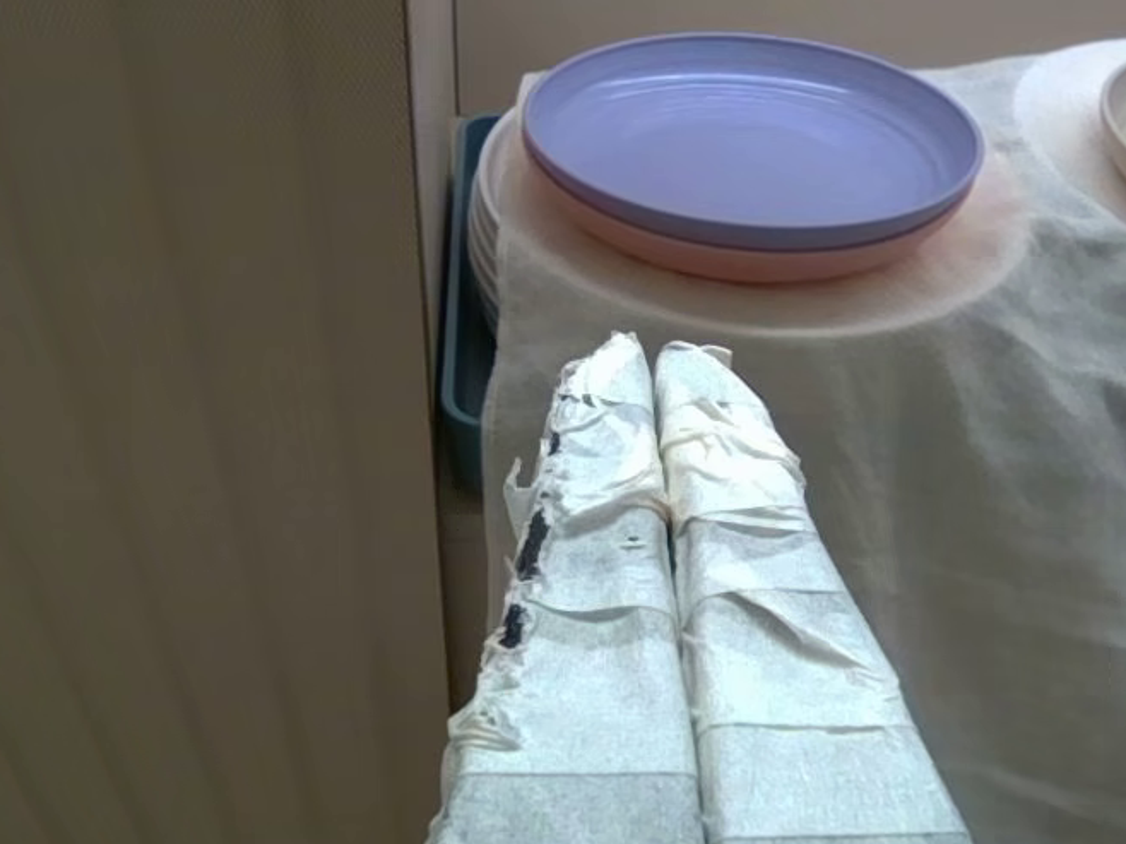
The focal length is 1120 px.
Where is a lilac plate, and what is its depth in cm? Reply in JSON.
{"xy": [750, 136], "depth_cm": 50.6}
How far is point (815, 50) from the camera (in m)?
0.55
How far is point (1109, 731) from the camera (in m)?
0.46
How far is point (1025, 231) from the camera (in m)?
0.46
